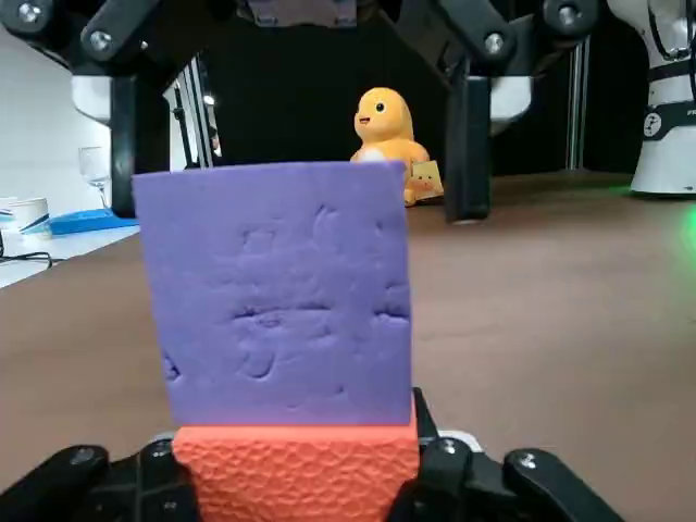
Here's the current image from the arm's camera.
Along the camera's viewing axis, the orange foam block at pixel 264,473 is 0.100 m out.
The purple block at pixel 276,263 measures 0.058 m across.
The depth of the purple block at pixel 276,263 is 0.093 m.
